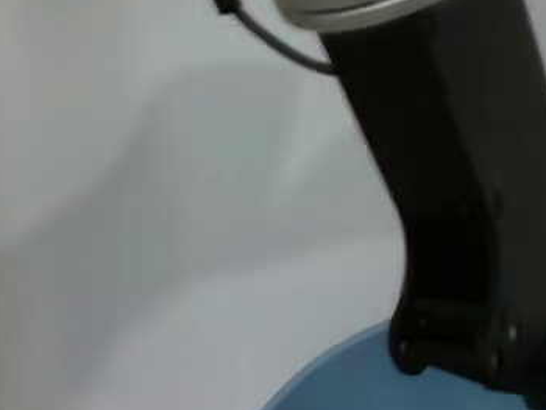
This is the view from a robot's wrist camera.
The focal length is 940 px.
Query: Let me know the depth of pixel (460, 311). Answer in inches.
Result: 9.8 inches.
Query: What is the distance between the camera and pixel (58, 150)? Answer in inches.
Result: 18.3 inches.
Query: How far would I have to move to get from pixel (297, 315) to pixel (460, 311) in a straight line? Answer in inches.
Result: 5.4 inches.
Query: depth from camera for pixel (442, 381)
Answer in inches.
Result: 12.3 inches.
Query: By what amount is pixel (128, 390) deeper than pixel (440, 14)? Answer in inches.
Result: 7.0 inches.
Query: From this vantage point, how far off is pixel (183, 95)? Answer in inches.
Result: 18.2 inches.
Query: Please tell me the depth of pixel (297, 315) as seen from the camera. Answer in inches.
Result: 14.9 inches.
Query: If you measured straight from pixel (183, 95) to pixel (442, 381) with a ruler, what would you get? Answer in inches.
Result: 8.3 inches.
